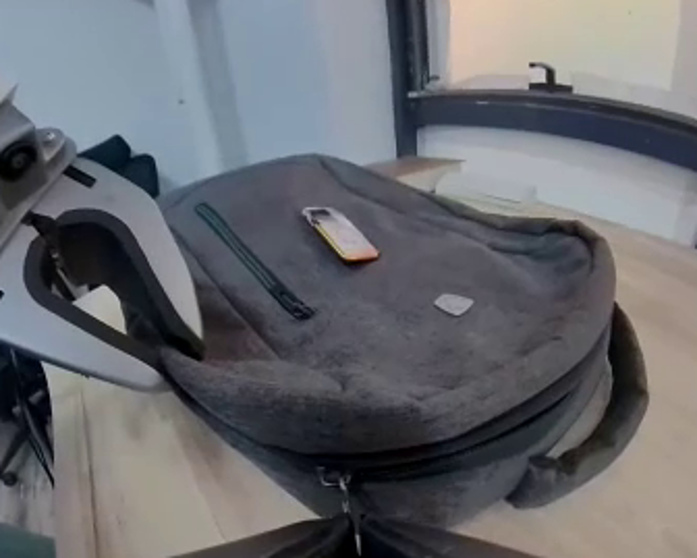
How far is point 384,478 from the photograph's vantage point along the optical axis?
10.0 centimetres

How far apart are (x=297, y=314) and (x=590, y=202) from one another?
818 millimetres

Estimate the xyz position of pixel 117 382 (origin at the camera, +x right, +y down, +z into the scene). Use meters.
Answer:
(-0.099, 0.038, 0.112)

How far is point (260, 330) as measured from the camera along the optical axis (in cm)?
18.8

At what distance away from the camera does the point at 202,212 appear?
0.276 m

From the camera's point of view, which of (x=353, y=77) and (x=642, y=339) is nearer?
(x=642, y=339)

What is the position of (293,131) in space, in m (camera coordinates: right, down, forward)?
(-0.185, -0.506, 1.073)

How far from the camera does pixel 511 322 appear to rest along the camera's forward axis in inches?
6.43

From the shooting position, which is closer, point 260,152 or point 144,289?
point 144,289

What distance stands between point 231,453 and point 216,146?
139.4 cm

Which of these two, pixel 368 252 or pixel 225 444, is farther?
pixel 368 252

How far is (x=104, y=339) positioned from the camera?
0.114 metres

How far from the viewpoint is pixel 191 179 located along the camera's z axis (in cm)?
137.8

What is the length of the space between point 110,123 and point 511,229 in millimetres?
1762

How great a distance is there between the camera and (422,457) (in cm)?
9.8

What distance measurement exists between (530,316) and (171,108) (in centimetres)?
158.3

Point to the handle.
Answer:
(621, 395)

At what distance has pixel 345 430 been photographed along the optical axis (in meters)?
0.100
